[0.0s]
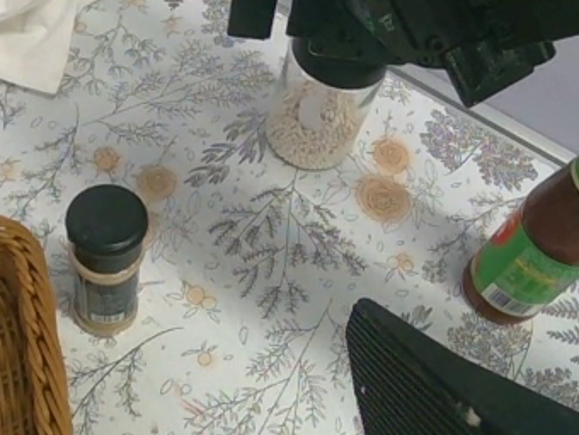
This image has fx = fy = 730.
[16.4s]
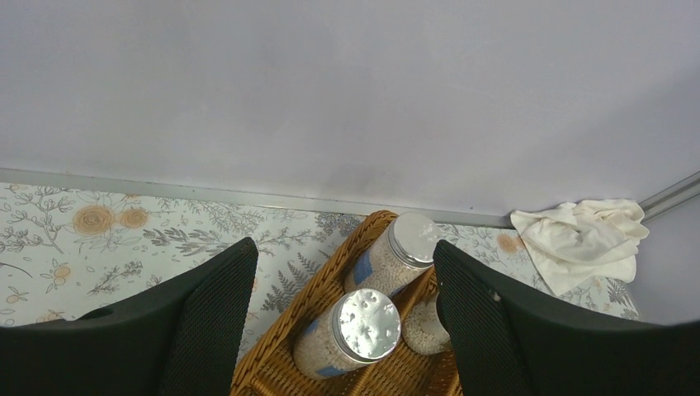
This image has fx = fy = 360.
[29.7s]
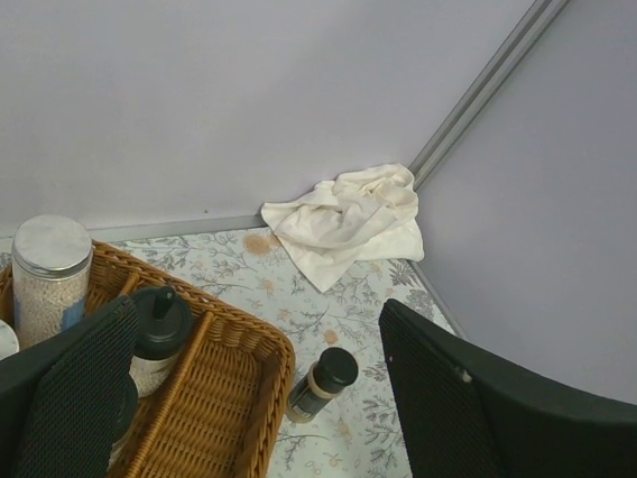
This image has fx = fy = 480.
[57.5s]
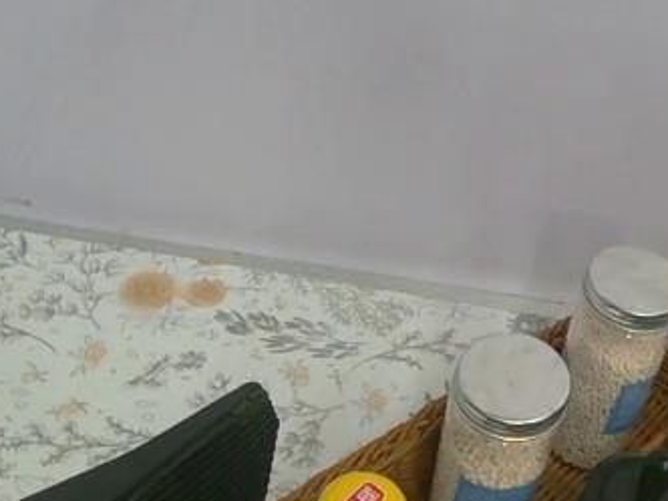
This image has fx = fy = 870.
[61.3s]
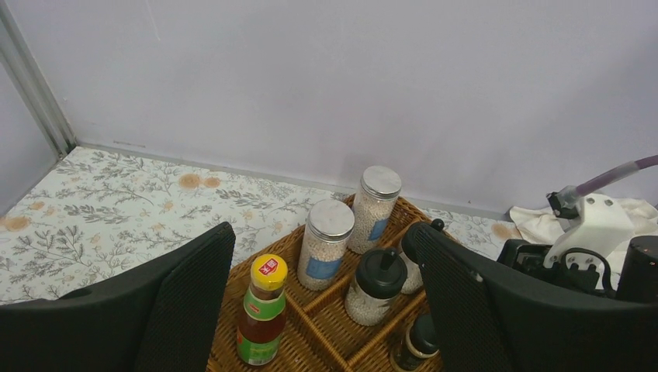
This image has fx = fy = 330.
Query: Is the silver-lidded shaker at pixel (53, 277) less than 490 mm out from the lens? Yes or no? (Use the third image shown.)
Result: Yes
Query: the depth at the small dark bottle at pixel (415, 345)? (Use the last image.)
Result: Approximately 381 mm.
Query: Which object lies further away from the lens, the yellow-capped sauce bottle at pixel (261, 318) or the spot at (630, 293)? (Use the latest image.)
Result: I think the yellow-capped sauce bottle at pixel (261, 318).
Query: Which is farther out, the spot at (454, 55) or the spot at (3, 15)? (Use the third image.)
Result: The spot at (454, 55), it's more distant.
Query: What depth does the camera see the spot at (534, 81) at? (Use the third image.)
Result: About 690 mm.
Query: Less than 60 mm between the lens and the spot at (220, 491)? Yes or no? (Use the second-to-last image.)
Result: No
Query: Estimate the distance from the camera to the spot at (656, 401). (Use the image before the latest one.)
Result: It's about 582 mm away.
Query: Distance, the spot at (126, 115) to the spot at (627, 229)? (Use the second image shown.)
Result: 828 mm or so.
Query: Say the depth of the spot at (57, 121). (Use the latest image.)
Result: Roughly 616 mm from the viewpoint.
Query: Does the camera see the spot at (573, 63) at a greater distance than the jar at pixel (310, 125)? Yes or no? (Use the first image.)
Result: Yes
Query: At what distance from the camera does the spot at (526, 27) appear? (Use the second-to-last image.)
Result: 540 mm, roughly.
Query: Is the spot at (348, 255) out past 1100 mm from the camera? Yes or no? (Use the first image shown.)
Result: No
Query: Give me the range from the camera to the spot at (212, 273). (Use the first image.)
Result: I'd estimate 470 mm.
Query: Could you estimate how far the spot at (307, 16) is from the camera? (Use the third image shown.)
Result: I'd say 497 mm.
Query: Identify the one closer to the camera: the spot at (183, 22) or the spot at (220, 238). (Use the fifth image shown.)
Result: The spot at (220, 238), it seems.
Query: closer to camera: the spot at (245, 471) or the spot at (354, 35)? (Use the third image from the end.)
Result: The spot at (245, 471) is the nearer one.
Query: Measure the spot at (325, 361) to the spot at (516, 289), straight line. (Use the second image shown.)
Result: About 263 mm, straight-line.
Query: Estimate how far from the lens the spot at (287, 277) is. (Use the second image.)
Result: Somewhere near 452 mm.
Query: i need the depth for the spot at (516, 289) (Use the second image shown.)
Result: Somewhere near 92 mm.
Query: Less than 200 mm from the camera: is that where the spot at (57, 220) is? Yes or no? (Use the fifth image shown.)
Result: No
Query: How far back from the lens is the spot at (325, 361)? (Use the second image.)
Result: About 316 mm.
